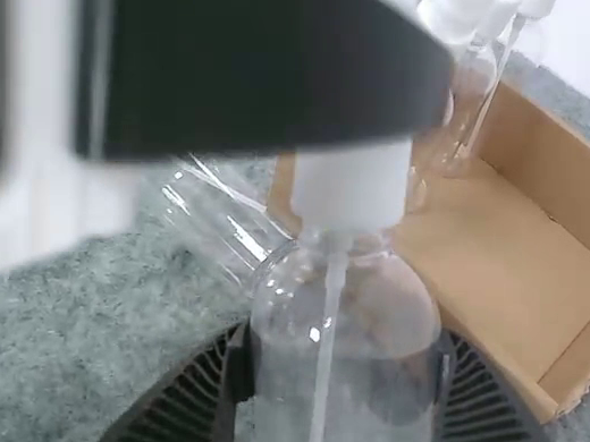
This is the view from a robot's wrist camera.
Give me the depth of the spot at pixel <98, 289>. Relative to the camera, the spot at pixel <98, 289> sits at a depth of 230 mm.
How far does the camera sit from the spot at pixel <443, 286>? The spot at pixel <443, 286> sits 260 mm from the camera.
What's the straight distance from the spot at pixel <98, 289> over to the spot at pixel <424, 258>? The real-world distance between the spot at pixel <98, 289> and the spot at pixel <424, 258> is approximately 160 mm.
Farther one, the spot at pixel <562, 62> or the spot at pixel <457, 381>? In this photo, of the spot at pixel <562, 62> and the spot at pixel <457, 381>, the more distant one is the spot at pixel <562, 62>.
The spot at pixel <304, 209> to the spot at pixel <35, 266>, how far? The vector from the spot at pixel <304, 209> to the spot at pixel <35, 266> has a length of 171 mm.
